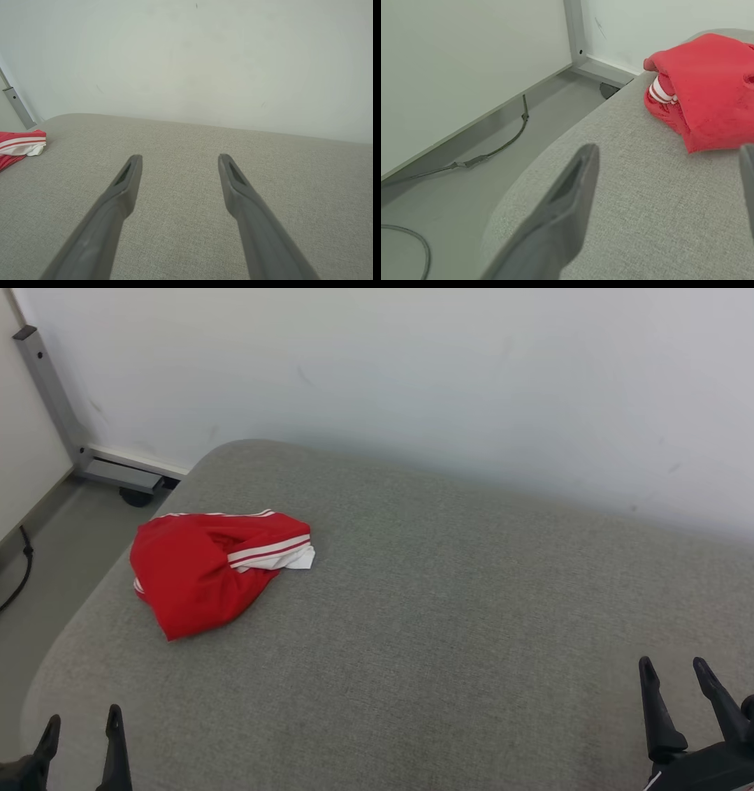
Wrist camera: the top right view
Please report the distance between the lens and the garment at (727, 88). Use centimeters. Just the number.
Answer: 26
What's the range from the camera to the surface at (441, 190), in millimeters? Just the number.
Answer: 766
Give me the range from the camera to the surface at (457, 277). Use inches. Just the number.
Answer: 24
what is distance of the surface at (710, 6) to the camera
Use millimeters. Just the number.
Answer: 675
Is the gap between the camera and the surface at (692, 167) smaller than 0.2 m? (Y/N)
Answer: N
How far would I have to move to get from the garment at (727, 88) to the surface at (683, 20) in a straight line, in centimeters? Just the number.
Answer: 54
